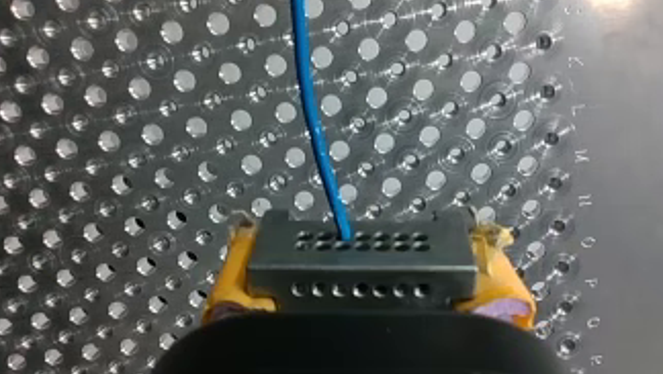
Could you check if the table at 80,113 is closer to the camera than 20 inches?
yep
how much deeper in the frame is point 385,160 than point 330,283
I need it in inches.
6.0
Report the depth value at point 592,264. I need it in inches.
10.8
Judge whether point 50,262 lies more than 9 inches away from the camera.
yep
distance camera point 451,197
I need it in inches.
10.7
